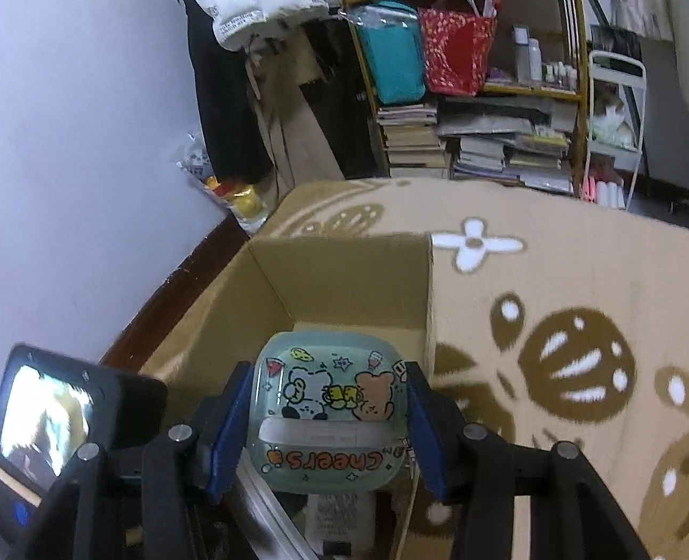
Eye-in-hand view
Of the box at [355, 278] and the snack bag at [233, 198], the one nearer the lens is the box.
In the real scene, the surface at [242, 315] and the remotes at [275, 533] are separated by 15.8 centimetres, point to point.
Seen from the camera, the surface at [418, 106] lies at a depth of 89.2 centimetres.
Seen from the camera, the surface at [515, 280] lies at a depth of 29.6 centimetres.
